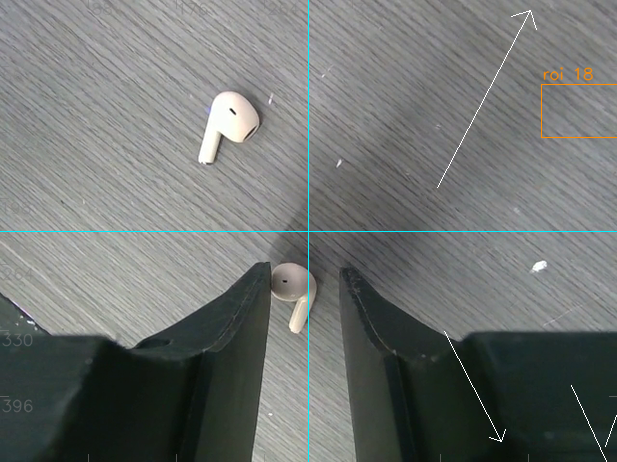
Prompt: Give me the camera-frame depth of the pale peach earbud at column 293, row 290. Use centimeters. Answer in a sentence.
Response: The depth of the pale peach earbud at column 293, row 290 is 14.8 cm.

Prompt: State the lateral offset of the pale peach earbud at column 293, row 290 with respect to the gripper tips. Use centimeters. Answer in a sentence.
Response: Seen from the wrist camera, the pale peach earbud at column 293, row 290 is offset from the fingertips by 0.4 cm left.

